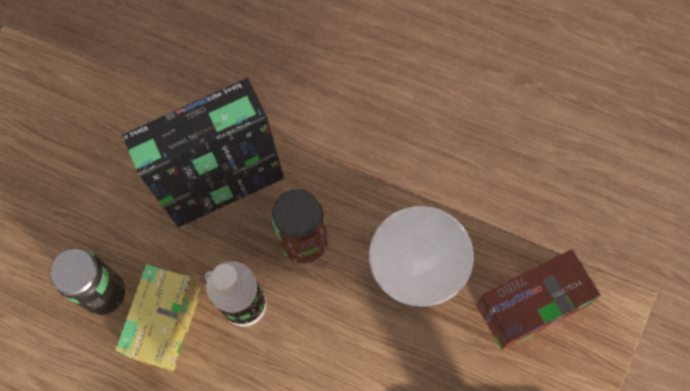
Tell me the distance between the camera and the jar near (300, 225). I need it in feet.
3.6 ft.
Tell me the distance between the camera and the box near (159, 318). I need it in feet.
3.7 ft.
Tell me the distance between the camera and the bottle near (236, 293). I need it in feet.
3.5 ft.
